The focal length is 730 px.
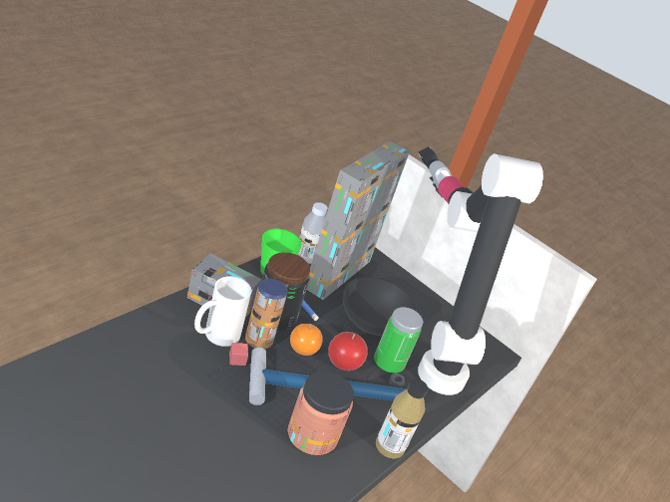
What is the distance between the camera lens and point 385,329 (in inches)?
53.29

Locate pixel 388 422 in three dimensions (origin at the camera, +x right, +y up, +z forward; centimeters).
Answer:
(8.7, -28.1, 119.4)

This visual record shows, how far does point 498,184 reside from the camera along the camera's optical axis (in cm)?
120.1

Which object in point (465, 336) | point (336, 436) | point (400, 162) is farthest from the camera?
point (400, 162)

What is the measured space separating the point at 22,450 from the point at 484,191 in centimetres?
82.8

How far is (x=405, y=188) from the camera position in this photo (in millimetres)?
1834

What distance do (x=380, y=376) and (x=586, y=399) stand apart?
135.6cm

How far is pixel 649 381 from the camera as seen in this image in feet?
8.595

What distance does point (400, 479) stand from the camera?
78.83 inches

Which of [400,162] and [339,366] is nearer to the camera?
[339,366]

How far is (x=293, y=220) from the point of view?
2.846m

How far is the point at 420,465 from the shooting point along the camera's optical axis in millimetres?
2058

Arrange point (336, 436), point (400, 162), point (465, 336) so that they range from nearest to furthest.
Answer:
point (336, 436), point (465, 336), point (400, 162)

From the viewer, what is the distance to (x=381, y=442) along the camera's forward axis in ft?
3.998

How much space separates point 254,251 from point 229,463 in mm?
1537

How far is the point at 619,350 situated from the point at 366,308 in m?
1.595

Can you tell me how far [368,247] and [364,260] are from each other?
39 mm

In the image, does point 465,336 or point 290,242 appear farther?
point 290,242

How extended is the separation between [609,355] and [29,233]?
207.8 cm

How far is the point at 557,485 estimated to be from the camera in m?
2.129

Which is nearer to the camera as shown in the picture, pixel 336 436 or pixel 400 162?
pixel 336 436

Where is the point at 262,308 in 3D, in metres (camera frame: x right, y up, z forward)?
(-0.126, -0.100, 1.280)

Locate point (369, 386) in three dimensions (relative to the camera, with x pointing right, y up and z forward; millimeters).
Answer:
(61, -242, 1303)
